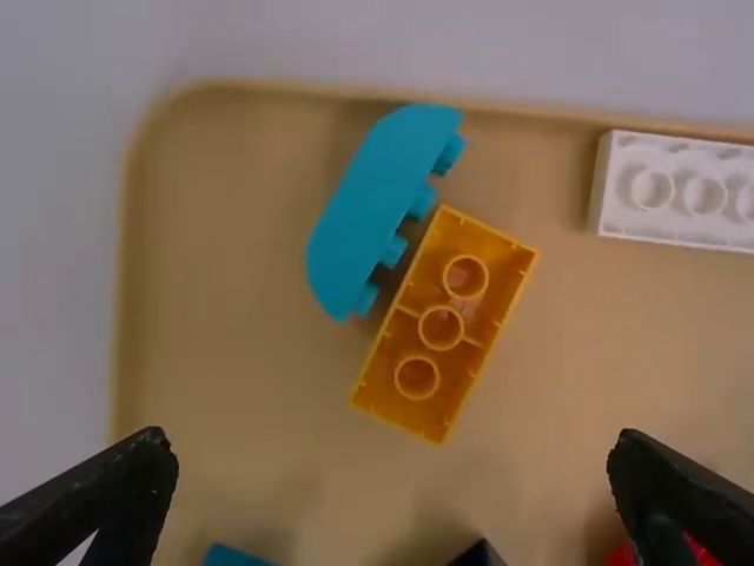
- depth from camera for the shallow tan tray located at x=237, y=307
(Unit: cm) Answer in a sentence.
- From where the picture was taken, the shallow tan tray located at x=237, y=307 is about 15.8 centimetres away.
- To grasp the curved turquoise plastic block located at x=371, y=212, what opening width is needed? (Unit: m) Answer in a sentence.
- The physical width of the curved turquoise plastic block located at x=371, y=212 comes out to 0.020 metres.
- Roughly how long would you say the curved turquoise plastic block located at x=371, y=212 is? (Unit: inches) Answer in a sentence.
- The maximum extent of the curved turquoise plastic block located at x=371, y=212 is roughly 2.4 inches.
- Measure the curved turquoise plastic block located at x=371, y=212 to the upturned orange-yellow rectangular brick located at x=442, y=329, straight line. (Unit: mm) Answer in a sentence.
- Going straight from the curved turquoise plastic block located at x=371, y=212 to the upturned orange-yellow rectangular brick located at x=442, y=329 covers 41 millimetres.
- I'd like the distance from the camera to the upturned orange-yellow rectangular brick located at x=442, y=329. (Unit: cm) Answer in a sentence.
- Measured from the camera, the upturned orange-yellow rectangular brick located at x=442, y=329 is 13.8 centimetres away.
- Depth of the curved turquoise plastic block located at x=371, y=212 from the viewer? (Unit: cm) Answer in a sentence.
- The distance between the lens and the curved turquoise plastic block located at x=371, y=212 is 12.4 centimetres.
